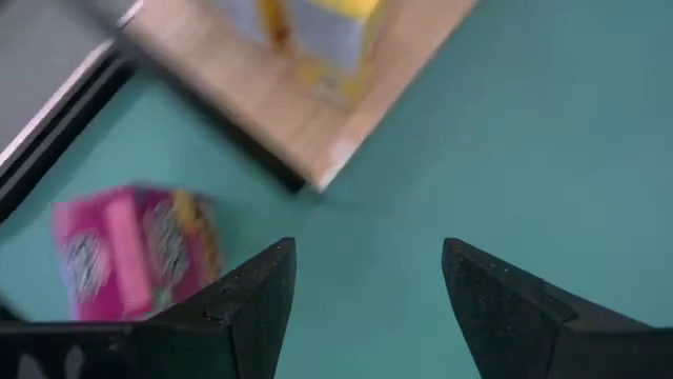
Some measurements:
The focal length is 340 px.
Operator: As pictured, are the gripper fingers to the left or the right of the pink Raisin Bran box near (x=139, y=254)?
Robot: right
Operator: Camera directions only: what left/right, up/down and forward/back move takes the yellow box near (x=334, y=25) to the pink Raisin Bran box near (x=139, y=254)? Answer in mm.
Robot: 100 millimeters left, 106 millimeters down and 21 millimeters forward
